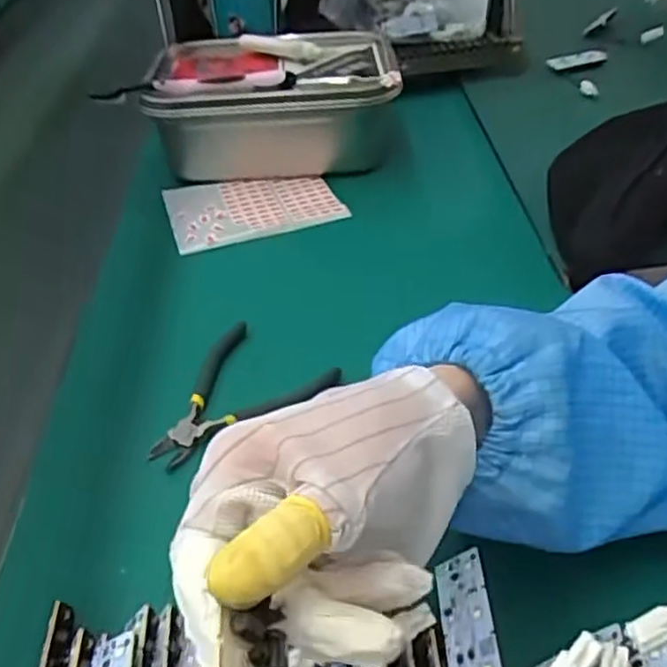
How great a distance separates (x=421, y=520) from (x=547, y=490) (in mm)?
53

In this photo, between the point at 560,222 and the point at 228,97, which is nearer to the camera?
the point at 560,222

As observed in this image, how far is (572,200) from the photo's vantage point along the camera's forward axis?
20.70 inches

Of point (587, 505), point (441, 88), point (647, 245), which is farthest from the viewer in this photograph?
point (441, 88)

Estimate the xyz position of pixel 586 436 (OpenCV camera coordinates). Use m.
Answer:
(0.108, 0.044, 0.296)

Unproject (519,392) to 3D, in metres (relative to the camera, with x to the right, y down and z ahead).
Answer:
(0.070, 0.022, 0.263)

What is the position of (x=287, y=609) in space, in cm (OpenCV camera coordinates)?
(-1.4, 8.4, 21.0)

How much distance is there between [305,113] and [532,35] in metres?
0.348

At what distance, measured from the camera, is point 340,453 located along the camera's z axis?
8.81 inches

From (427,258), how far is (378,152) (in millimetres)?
129

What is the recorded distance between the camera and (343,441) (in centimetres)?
22.9

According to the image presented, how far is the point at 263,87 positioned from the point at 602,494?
0.468 m

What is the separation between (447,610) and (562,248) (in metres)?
0.301

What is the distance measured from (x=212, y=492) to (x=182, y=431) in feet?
0.673

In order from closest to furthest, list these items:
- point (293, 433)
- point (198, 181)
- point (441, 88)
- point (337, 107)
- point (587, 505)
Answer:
point (293, 433) → point (587, 505) → point (337, 107) → point (198, 181) → point (441, 88)

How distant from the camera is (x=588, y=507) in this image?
30.1 cm

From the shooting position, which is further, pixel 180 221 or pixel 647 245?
pixel 180 221

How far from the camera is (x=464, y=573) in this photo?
12.34 inches

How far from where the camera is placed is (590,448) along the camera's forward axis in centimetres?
29.7

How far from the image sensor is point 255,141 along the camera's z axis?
0.644 m

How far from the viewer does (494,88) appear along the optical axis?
783 mm

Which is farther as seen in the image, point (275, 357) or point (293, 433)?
point (275, 357)

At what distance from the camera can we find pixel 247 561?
19.1 cm
